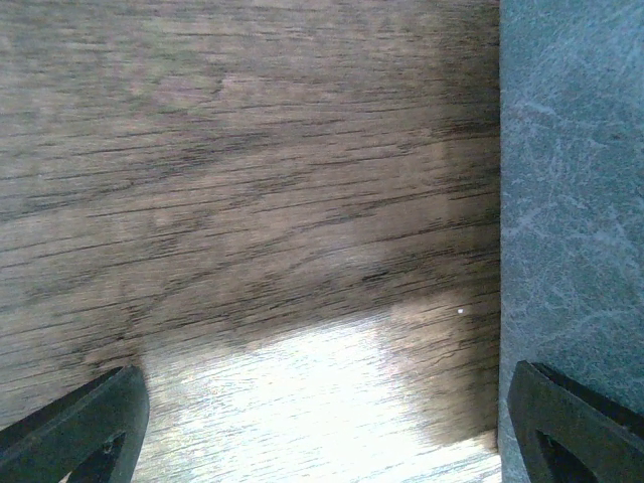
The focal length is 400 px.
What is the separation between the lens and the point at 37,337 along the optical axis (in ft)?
0.29

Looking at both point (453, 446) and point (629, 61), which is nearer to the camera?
point (629, 61)

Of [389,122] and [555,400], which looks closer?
[555,400]

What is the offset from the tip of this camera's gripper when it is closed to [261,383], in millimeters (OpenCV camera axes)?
(-18, 3, 13)

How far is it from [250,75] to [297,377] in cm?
8.0

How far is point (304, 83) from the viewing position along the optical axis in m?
0.10

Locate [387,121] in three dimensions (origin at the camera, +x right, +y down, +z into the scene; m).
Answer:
(0.016, -0.032, 0.103)

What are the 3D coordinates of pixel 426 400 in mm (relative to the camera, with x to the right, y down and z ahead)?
(32, 50, 127)

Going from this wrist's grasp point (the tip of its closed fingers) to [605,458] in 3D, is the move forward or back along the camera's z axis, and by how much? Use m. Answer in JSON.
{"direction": "back", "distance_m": 0.031}

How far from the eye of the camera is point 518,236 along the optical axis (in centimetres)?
9.3

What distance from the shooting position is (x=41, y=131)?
0.265ft

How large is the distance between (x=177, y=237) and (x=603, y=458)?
9.4 centimetres

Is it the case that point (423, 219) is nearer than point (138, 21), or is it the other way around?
point (138, 21)

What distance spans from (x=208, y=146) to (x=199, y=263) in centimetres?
2.8

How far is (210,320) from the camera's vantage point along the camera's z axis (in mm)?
100

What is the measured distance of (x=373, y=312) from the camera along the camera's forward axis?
0.374 ft

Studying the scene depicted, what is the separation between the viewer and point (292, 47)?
0.09 metres

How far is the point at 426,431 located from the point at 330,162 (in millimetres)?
93

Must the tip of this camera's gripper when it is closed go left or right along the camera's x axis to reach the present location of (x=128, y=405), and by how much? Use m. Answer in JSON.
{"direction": "left", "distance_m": 0.045}

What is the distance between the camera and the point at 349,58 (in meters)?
0.10

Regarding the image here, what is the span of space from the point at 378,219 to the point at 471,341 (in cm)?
5.4

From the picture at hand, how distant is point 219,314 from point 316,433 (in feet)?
0.16

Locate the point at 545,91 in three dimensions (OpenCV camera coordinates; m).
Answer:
(0.045, -0.032, 0.080)

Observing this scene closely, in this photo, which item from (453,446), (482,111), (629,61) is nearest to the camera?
(629,61)

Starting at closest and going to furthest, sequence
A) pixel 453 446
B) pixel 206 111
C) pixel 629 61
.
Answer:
pixel 629 61
pixel 206 111
pixel 453 446

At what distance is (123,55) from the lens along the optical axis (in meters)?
0.08

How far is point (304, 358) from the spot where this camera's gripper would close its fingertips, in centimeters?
1.7
